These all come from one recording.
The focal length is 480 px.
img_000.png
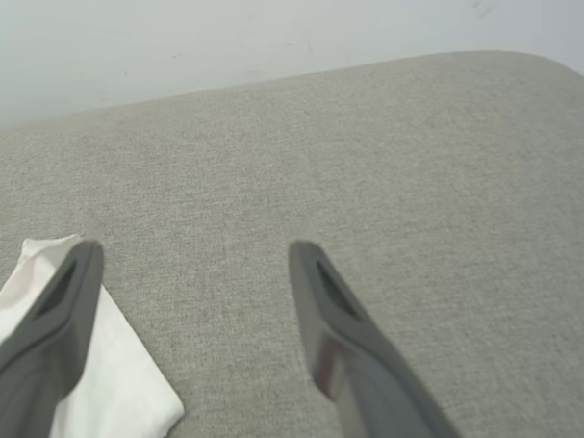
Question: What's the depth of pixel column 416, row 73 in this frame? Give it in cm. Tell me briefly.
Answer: 44.7 cm, roughly.

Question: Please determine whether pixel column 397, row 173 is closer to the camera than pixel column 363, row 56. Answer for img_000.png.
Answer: yes

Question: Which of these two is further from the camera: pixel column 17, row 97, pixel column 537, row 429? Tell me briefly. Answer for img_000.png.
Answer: Pixel column 17, row 97 sits farther back.

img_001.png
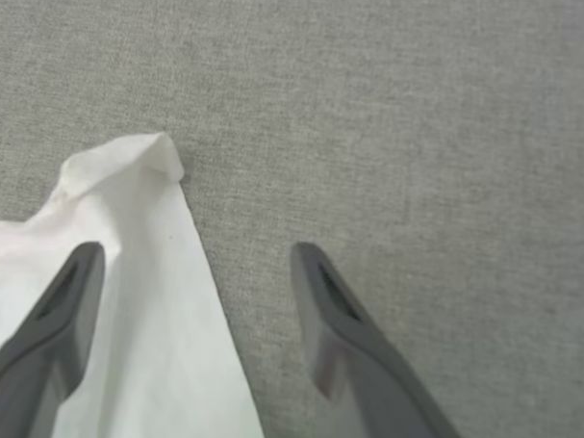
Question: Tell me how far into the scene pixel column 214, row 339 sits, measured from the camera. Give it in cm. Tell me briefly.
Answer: Approximately 14.5 cm.

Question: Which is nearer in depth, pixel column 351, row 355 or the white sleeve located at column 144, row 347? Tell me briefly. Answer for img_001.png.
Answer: I'd say pixel column 351, row 355.

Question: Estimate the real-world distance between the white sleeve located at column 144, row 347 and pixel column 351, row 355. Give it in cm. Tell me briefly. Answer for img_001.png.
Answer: 7.9 cm

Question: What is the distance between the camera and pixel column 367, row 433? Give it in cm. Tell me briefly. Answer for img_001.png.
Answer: Roughly 7.4 cm.

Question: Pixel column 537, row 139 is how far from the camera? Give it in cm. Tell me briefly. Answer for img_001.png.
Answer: Looks like 18.1 cm.

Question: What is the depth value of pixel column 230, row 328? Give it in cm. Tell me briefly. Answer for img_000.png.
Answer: Approximately 23.3 cm.

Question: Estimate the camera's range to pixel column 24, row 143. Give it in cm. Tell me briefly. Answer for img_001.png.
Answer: 16.7 cm from the camera.

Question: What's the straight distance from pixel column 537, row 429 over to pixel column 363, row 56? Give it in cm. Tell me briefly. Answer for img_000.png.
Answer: I'd say 51.2 cm.

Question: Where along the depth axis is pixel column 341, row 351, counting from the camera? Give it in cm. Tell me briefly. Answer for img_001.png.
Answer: Its depth is about 8.6 cm.

